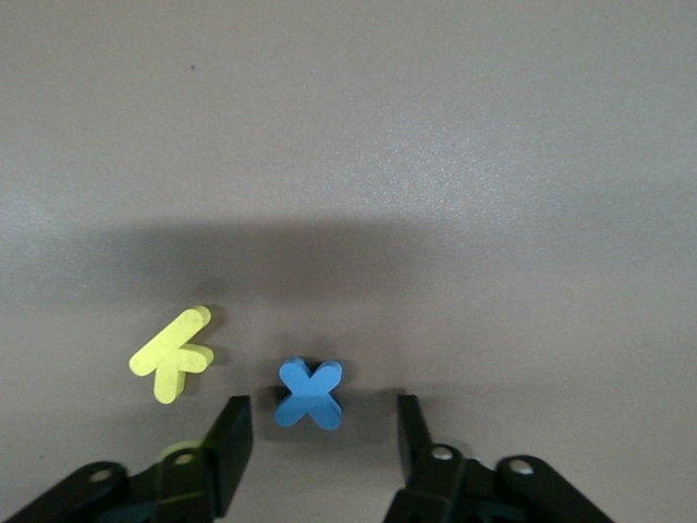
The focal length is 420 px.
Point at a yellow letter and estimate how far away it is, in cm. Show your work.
Position in the image: (172, 354)
Edges: (162, 330), (199, 373)
Size in pixels = √((199 − 162)² + (373 − 330)²) = 57 px
Physical size ≈ 2.0 cm
Depth = focal length × physical size ÷ size in pixels = 420 × 2.0 ÷ 57 = 14.7 cm
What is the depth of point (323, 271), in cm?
15.5
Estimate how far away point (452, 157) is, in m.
0.15
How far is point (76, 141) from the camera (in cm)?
15.1
